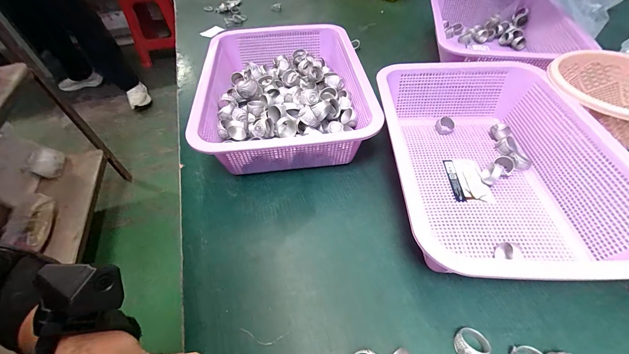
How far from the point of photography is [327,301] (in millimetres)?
267

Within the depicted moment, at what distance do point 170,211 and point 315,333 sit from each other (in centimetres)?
108.2

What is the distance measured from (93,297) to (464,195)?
1.209 feet

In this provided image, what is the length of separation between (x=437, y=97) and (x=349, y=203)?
22.0 centimetres

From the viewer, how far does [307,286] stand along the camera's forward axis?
27.8cm

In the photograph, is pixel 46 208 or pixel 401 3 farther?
pixel 46 208

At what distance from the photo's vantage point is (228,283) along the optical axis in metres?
0.284

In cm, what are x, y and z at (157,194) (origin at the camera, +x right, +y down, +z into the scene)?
(-65.3, 7.4, 117.9)

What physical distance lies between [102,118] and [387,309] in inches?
68.61

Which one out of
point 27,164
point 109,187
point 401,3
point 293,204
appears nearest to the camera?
point 293,204

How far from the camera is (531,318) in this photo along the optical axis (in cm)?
25.6

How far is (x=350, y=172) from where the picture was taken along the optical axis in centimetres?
38.0

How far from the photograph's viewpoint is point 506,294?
0.270 meters

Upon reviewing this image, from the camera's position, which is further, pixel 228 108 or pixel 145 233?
pixel 145 233

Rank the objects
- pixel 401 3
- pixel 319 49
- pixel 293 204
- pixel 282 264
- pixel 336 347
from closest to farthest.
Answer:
1. pixel 336 347
2. pixel 282 264
3. pixel 293 204
4. pixel 319 49
5. pixel 401 3

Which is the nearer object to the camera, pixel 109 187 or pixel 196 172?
pixel 196 172

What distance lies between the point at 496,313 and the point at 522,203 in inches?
5.66

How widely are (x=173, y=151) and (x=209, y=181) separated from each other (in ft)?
3.537

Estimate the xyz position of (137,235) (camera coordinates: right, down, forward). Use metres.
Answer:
(-0.699, 0.232, 1.119)

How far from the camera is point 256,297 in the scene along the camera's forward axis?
274 millimetres

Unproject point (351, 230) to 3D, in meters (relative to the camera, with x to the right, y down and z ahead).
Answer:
(0.041, 0.061, 0.321)

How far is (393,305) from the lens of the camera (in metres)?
0.265

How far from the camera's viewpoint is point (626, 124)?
12.52 inches
